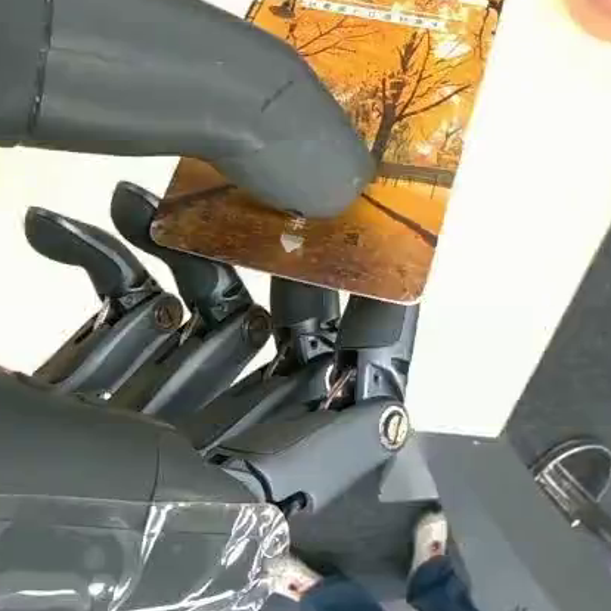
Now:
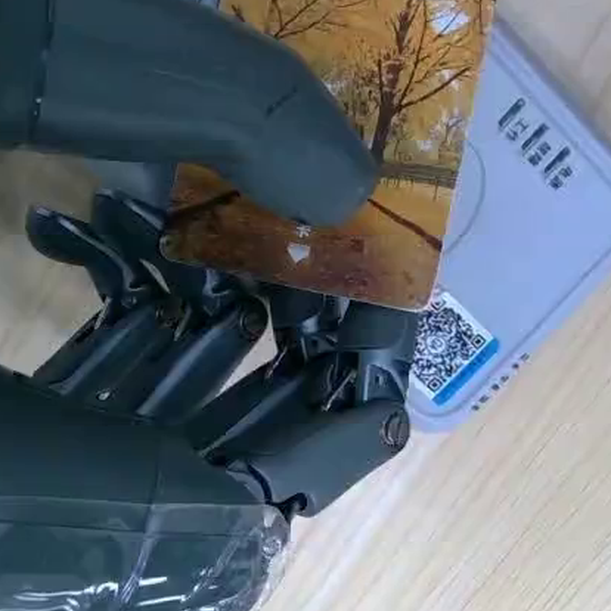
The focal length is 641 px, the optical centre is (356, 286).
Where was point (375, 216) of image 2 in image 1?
moved
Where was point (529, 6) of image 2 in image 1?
out of view
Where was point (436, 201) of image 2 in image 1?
moved
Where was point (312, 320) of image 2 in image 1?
moved
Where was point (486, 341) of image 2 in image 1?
out of view
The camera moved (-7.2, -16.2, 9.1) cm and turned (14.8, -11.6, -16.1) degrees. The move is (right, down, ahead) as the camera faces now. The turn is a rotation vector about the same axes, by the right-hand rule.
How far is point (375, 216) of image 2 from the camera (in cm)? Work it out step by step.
Same point in image 1: it moved, so can't triangulate
Depth ≈ 12.2 cm
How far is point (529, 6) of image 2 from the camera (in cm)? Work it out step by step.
Same point in image 1: out of view, so can't triangulate
Depth ≈ 16.8 cm
